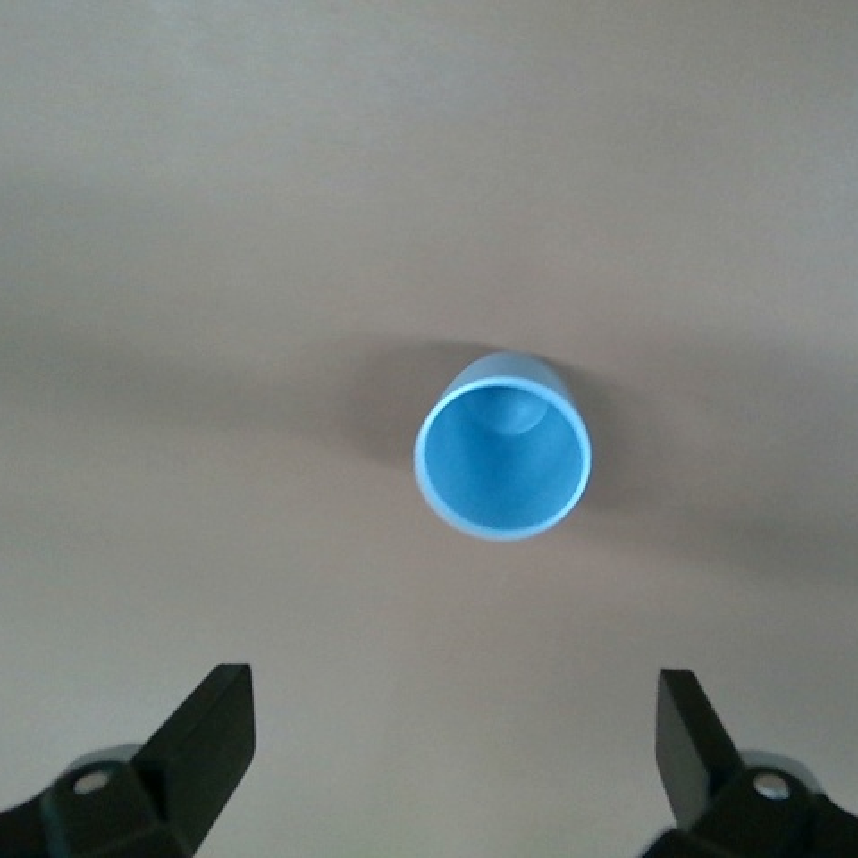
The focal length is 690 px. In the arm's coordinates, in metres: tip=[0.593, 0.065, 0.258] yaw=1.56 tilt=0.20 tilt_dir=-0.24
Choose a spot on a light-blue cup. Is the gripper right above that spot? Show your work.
Light-blue cup: pixel (504, 454)
Spot straight below the gripper: (503, 396)
Gap right in the image ~ 0.001 m
Gap up in the image ~ -0.029 m
Image right, in the arm's axes = (cos(yaw), sin(yaw)) = (cos(1.56), sin(1.56)) = (0.011, 1.000)
Image up, in the arm's axes = (-sin(yaw), cos(yaw)) = (-1.000, 0.011)
Move = gap right * image right + gap up * image up = 0.001 * (0.011, 1.000) + (-0.029) * (-1.000, 0.011) = (0.029, 0.001) m
Target = tip + move = (0.593, 0.065) + (0.029, 0.001) = (0.622, 0.066) m
Length of the move = sqrt(0.029**2 + 0.001**2) = 0.029 m
Lined up (within 0.02 m)? 0.029 >= 0.02, so no
